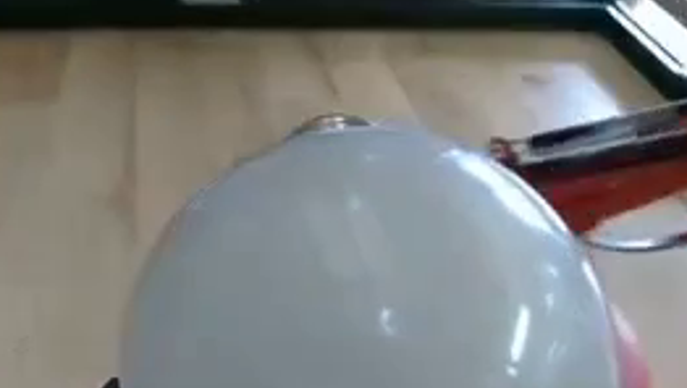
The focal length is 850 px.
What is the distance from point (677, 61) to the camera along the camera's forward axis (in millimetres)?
626

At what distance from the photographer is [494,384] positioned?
0.079 metres

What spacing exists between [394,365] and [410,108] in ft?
1.620

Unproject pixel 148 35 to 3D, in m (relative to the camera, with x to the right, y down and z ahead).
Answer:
(-0.145, -0.116, 0.623)

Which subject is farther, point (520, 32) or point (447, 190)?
point (520, 32)

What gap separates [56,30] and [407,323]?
592mm

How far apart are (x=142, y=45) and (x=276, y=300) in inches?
21.90

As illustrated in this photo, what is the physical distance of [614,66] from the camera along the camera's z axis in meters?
0.654

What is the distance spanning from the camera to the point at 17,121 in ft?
1.643

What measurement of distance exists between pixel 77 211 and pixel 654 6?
0.675 m

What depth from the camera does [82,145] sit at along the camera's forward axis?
0.487 m

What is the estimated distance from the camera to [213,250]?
0.276ft

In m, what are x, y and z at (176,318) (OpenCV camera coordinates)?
(-0.017, 0.013, 0.083)

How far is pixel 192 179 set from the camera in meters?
0.471

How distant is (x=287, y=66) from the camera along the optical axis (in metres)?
0.599

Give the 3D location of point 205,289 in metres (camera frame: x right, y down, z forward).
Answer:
(-0.014, 0.009, 0.082)

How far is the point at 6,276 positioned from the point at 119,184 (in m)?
0.092

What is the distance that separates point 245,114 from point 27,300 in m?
0.210

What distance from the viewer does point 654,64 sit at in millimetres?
637
